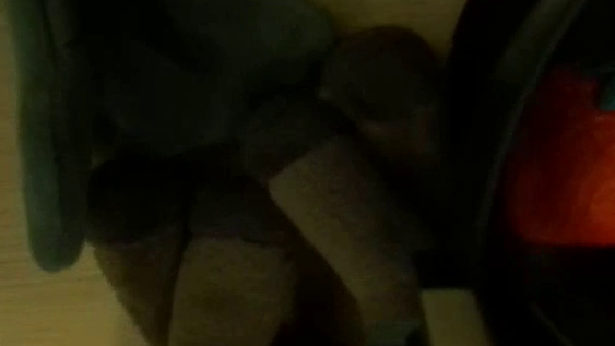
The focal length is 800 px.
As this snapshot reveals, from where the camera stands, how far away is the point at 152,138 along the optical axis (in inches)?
8.64

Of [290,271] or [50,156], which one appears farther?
[290,271]

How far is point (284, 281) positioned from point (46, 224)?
0.066 metres

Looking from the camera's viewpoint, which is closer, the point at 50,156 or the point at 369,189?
the point at 50,156

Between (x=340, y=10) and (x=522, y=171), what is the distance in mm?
71

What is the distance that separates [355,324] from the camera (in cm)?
22.0

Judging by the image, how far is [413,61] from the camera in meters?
0.213

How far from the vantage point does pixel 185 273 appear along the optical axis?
210 mm

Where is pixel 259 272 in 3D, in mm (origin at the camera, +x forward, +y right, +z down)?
(210, -13, 26)

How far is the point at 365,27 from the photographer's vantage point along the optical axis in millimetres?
221

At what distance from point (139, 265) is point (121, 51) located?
5.7cm

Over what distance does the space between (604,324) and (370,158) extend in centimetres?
8.7

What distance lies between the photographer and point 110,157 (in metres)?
0.222

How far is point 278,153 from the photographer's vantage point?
207 millimetres

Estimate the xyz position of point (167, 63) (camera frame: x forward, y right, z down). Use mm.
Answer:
(213, -37, -29)

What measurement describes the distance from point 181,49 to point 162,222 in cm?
4.6

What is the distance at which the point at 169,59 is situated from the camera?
0.213m

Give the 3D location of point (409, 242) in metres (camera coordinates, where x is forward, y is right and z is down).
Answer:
(0.203, 0.026, 0.018)

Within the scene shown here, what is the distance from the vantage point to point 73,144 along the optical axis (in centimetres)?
17.4

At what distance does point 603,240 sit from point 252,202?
0.291 feet
